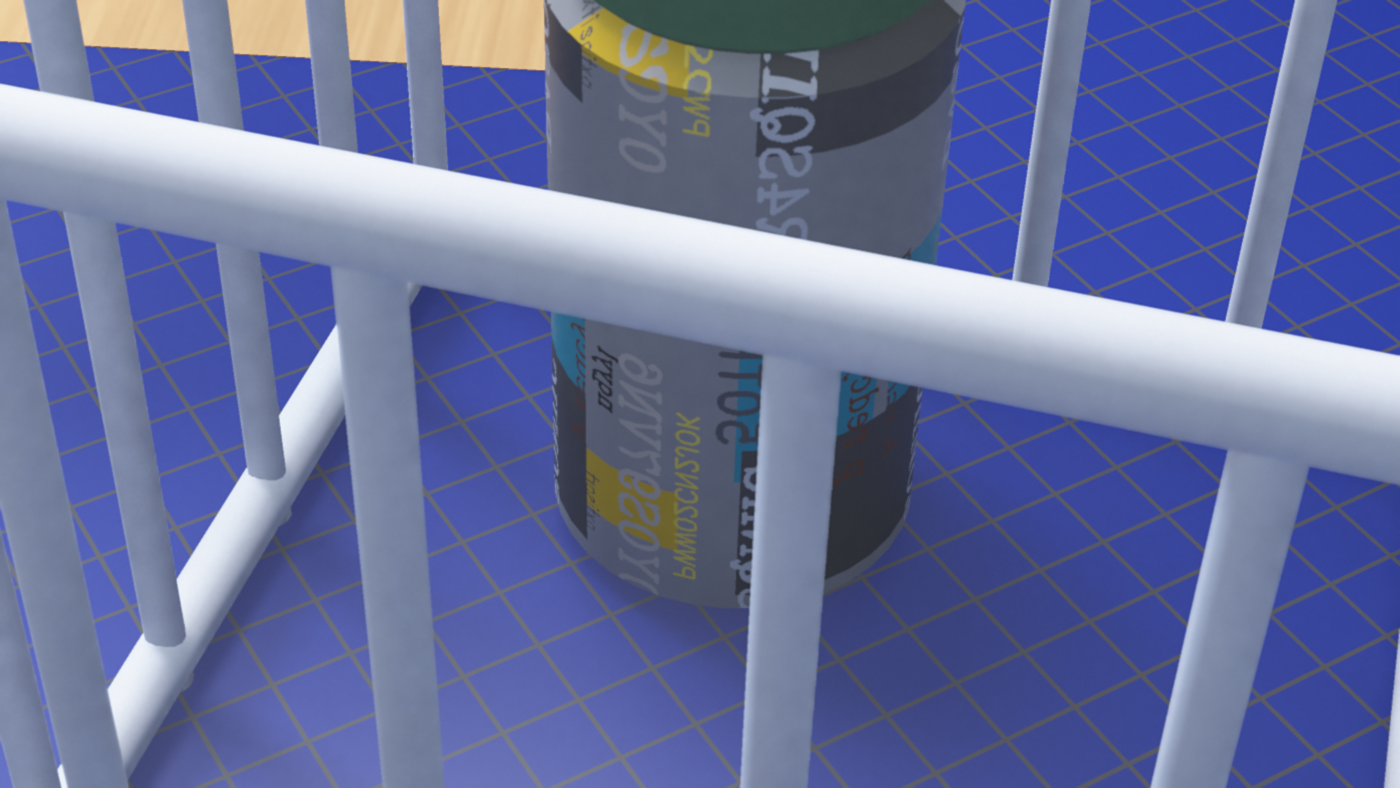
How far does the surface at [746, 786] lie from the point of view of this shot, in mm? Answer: Approximately 279 millimetres
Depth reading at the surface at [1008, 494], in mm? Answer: Approximately 502 millimetres
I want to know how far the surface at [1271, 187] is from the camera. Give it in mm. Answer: Approximately 483 millimetres
